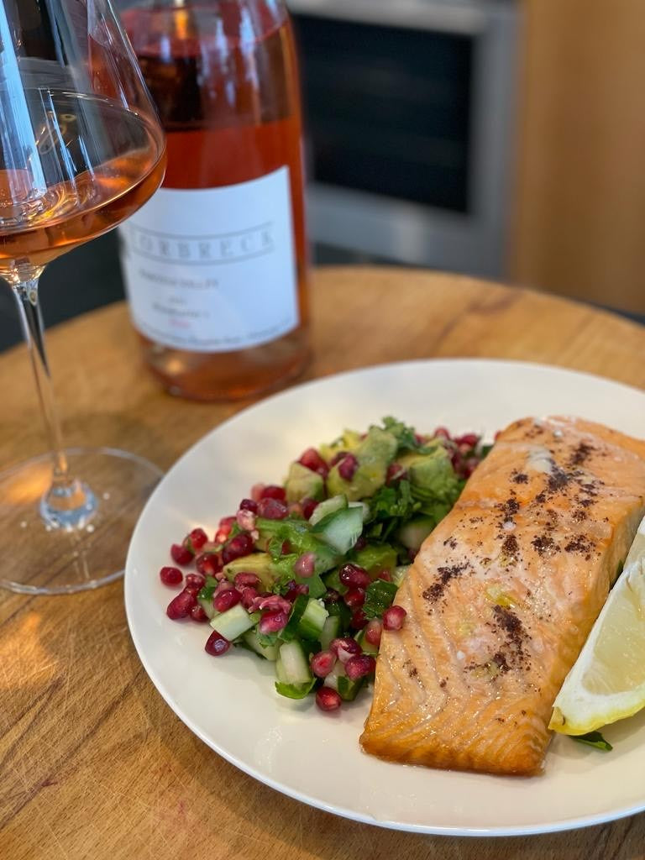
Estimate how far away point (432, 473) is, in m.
0.279
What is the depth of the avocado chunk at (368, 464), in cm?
28.5
